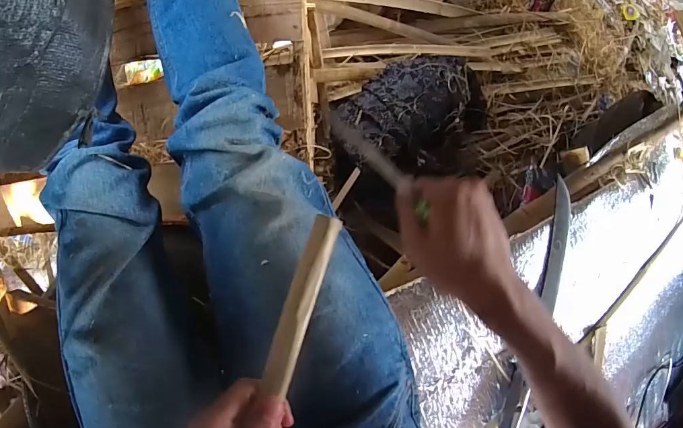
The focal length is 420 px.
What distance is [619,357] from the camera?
59.0 centimetres

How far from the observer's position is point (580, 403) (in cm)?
26.5

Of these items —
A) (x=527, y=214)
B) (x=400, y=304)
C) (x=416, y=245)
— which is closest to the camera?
(x=416, y=245)

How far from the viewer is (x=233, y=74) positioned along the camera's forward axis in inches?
15.51

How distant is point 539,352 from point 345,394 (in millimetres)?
164

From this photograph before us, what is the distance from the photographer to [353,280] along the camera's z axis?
37.1cm

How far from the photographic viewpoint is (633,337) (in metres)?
0.605

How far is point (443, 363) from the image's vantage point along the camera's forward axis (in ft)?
1.608

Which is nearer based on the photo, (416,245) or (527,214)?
(416,245)

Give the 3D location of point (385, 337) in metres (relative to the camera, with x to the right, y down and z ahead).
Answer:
(0.042, 0.114, 0.373)

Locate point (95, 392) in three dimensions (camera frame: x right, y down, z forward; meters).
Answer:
(-0.204, 0.144, 0.277)

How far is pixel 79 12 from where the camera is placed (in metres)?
0.203

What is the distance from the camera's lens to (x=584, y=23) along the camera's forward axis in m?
1.184

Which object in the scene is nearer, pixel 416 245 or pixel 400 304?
pixel 416 245

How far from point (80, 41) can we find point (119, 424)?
11.50 inches

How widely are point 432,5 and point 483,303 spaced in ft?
2.996

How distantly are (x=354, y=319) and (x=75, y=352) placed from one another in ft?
0.811

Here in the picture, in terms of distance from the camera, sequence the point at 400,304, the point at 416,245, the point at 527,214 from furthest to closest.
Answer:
the point at 527,214
the point at 400,304
the point at 416,245

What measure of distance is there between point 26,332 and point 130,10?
0.496 metres

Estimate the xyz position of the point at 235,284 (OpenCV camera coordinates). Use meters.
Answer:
(-0.090, 0.059, 0.340)

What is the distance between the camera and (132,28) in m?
0.476

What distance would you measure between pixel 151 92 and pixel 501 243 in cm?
47.7
